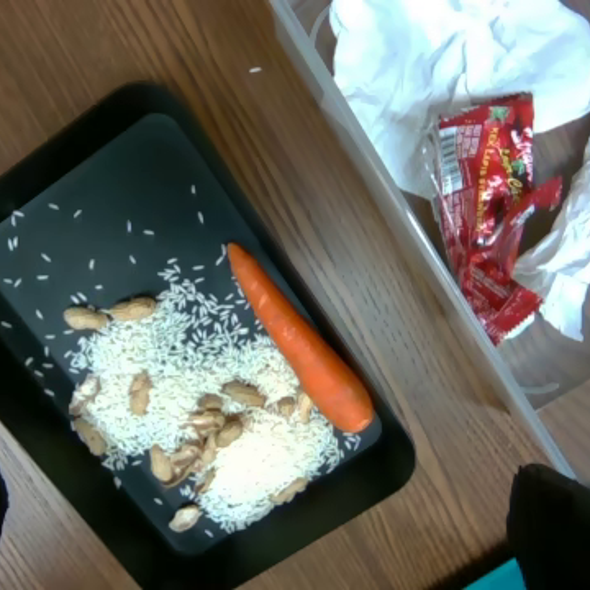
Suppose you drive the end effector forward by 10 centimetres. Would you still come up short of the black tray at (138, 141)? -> yes
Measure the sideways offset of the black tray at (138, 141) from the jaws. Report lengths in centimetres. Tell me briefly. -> From here, 7.1 centimetres left.
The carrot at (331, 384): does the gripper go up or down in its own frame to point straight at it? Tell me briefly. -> You'd move down.
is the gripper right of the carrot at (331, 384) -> no
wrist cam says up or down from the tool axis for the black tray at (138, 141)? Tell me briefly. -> Up in the wrist-cam view.
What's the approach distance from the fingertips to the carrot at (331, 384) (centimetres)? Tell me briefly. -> 18.8 centimetres more.
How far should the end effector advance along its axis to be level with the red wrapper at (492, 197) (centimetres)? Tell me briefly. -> It's 21.8 centimetres.
